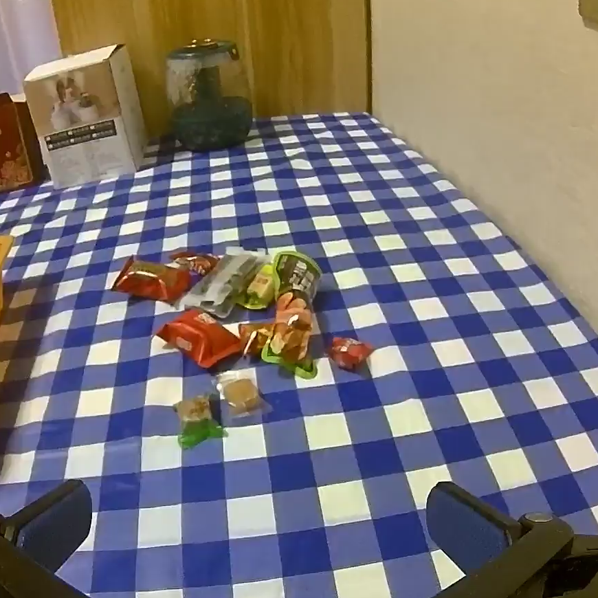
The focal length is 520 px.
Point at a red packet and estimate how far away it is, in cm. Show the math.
Location: (197, 335)
Edge pixels: (174, 319), (228, 357)
Span in the image = √((228 − 174)² + (357 − 319)²) = 66 px
True span ≈ 5.2 cm
Distance = focal length × true span ÷ span in the image = 520 × 5.2 ÷ 66 = 41.0 cm
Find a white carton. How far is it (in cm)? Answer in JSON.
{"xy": [82, 99], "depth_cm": 62.0}
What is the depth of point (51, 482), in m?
0.32
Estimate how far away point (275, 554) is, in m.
0.27
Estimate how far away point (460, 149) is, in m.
0.56
